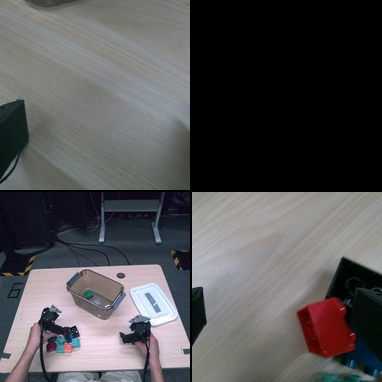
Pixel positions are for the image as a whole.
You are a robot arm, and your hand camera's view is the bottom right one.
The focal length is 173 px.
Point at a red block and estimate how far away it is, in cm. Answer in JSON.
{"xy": [326, 329], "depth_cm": 9.9}
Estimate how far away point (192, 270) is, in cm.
14.1
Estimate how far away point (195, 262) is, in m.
0.143
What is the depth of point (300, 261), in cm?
14.4
